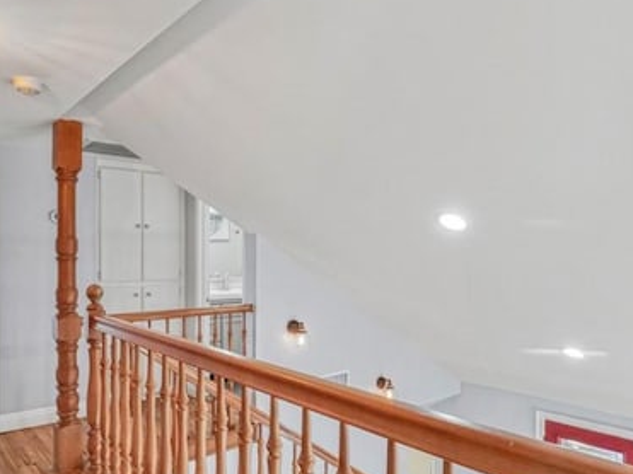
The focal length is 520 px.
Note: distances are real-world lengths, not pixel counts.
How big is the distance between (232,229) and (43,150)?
8.28 ft

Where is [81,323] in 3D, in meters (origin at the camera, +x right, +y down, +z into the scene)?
(-1.34, 0.50, 3.05)

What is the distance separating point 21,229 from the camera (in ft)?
12.6

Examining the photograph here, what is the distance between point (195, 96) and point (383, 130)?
951mm

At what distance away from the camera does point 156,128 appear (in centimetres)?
308

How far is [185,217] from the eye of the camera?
5.00 metres

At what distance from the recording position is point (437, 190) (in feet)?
7.85

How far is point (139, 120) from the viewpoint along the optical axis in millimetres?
3069

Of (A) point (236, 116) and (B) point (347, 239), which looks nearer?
(A) point (236, 116)

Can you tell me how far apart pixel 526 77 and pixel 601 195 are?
0.63 metres

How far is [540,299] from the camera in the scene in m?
2.85

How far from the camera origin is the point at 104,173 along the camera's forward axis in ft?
14.6

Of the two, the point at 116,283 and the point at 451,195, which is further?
the point at 116,283

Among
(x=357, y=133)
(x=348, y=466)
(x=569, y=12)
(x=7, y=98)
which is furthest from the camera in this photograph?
(x=7, y=98)

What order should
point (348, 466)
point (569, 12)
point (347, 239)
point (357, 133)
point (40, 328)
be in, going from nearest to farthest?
point (348, 466) < point (569, 12) < point (357, 133) < point (347, 239) < point (40, 328)

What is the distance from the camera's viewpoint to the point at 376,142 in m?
2.28

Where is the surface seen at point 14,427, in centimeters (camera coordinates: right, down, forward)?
(-210, 134, 372)

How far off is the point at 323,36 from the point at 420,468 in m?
5.31

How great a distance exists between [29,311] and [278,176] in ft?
7.29

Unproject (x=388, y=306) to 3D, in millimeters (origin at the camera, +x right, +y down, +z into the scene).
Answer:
(587, 562, 4130)

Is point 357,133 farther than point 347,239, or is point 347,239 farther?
point 347,239

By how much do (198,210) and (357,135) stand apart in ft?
9.85

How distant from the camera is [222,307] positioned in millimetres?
4183
